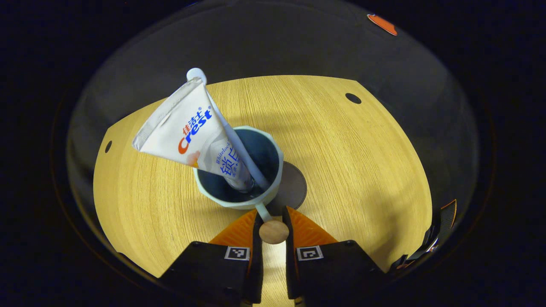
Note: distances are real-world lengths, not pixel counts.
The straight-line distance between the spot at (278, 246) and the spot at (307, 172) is 16.9 cm.
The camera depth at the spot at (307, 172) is 26.0 cm.
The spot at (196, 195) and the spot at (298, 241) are 22.5 cm apart.
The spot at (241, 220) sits 11.1 cm from the camera.
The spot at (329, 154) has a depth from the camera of 28.3 cm.
